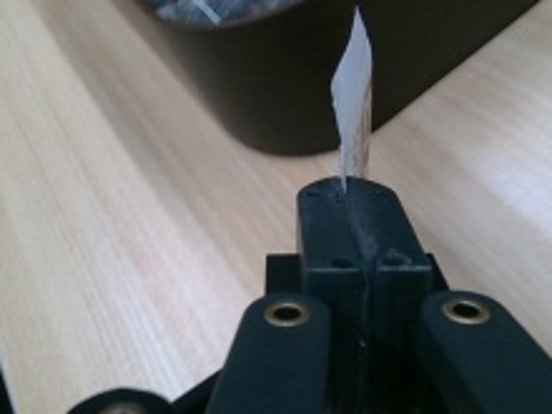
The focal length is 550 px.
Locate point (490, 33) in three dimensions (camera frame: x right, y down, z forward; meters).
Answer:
(0.075, -0.061, 0.185)

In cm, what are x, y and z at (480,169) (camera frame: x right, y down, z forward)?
(6.4, -1.2, 16.7)

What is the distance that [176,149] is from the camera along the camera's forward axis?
21.3 cm

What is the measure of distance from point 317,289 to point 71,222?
15.7cm

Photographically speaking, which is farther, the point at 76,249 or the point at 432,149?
the point at 76,249

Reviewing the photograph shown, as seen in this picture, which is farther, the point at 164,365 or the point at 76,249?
the point at 76,249

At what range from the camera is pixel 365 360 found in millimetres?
82

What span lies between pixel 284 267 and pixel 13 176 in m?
0.186

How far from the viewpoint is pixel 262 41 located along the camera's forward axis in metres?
0.146

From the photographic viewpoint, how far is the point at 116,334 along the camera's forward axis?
0.180 m

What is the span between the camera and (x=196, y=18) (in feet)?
0.533

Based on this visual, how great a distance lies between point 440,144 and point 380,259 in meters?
0.107

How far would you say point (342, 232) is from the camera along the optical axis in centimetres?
9.0

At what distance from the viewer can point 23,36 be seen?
0.966 feet

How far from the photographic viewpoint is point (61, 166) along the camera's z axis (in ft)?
0.755

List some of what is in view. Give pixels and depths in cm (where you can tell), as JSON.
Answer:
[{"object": "tray wall", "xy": [442, 6], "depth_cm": 16.3}, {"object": "packet", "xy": [355, 91]}]

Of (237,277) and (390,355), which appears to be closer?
(390,355)

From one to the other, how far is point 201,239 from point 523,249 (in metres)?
0.102
